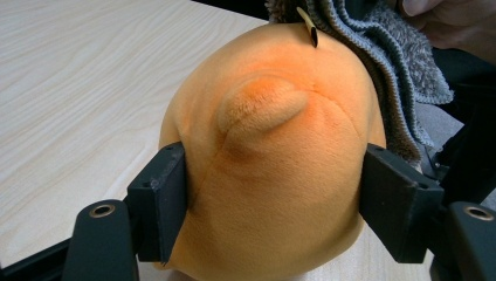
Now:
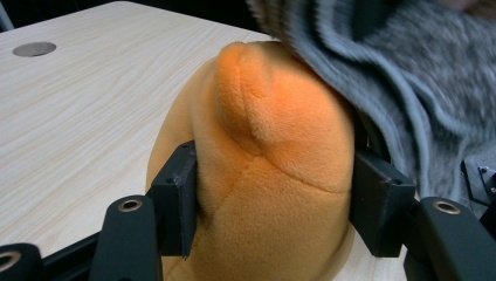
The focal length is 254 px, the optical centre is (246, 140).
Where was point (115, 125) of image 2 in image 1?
[76, 104]
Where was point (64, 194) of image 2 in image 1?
[19, 183]
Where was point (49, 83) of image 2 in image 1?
out of view
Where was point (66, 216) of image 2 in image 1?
[23, 207]
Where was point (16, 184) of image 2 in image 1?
out of view
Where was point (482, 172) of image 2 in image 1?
[428, 149]
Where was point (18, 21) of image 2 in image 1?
out of view
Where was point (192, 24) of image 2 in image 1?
out of view
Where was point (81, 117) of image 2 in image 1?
[31, 96]
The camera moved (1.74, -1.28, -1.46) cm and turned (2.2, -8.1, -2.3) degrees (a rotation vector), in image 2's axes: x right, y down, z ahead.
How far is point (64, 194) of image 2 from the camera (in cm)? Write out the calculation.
Same point in image 1: (19, 183)
Lens distortion: small
Corrected for the turn = (19, 183) rotated by (-2.2, 8.1, 2.3) degrees = (74, 180)
Parallax in y = 180 - 194 = -14 px
Pixels from centre = 180 - 140 = 40 px
Depth = (focal length · move down - pixels from centre · move ahead) / parallax = (254 · (-1.28) - 40 · (-1.46)) / (-14) = (-325.12 - (-58.4)) / (-14) = -266.72 / (-14) = 19.1 cm
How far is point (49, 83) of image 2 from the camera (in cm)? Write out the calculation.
Same point in image 1: out of view, so can't triangulate
Depth ≈ 29.3 cm
